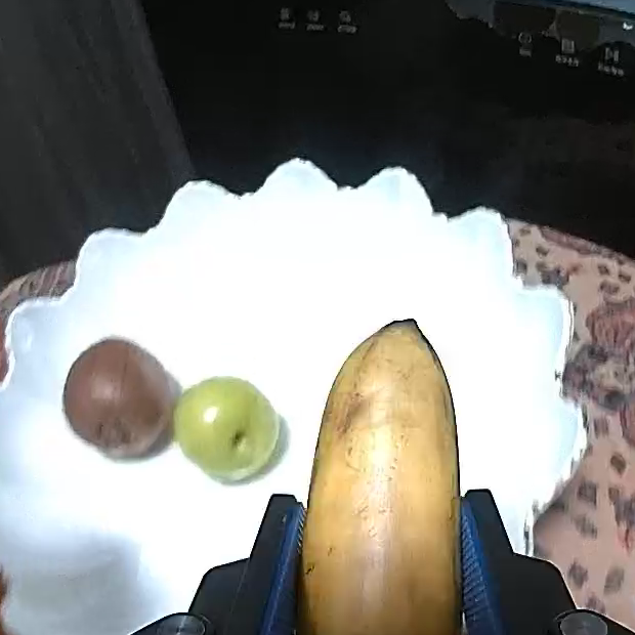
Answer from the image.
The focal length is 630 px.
[request] Which is further off, the green apple at (228,426) or the banana at (377,625)?
[reply] green apple
[request] What's the green apple at (228,426)'s width, in inches? Number only.
[reply] 2.0
